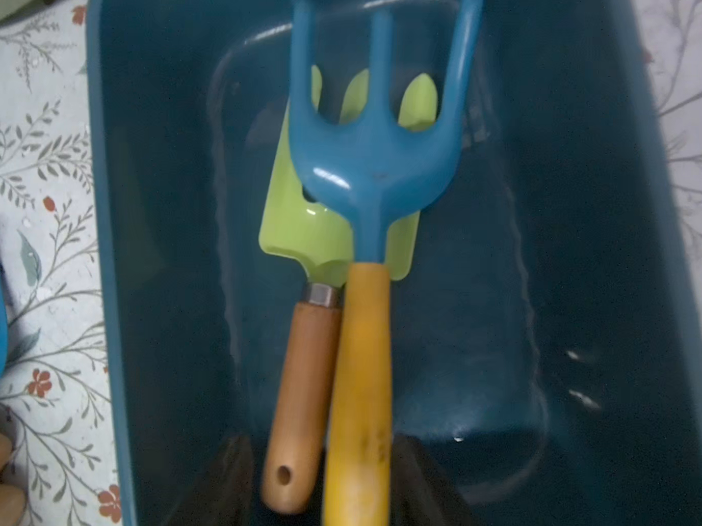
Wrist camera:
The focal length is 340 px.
<question>Which one is closer to the lens, the storage box located at x=109, y=291 or the lime-green trowel located at x=294, y=228, in this image?</question>
<answer>the storage box</answer>
<question>Looking at this photo, what's the depth of the blue rake located at x=368, y=174?</question>
<answer>4.9in</answer>
<question>how far away is the spot at x=518, y=461 from the camera in this shot</question>
<answer>5.9in</answer>
<question>Let me know how far beyond the spot at x=373, y=114 the spot at x=486, y=246 sits along the viewing direction.</question>
<answer>1.2in</answer>
<question>In this picture, how far from the camera is the spot at x=76, y=226?</question>
<answer>7.1in</answer>
<question>Compare the depth of the spot at x=600, y=277 and the spot at x=554, y=426. Which is farther?</question>
<answer>the spot at x=554, y=426</answer>
<question>Is the separation between the spot at x=509, y=160 and the camera under 12in?</question>
<answer>yep</answer>
<question>Quick check: how far is the storage box located at x=109, y=291 from the lime-green trowel located at x=294, y=228?</question>
<answer>3.0in</answer>
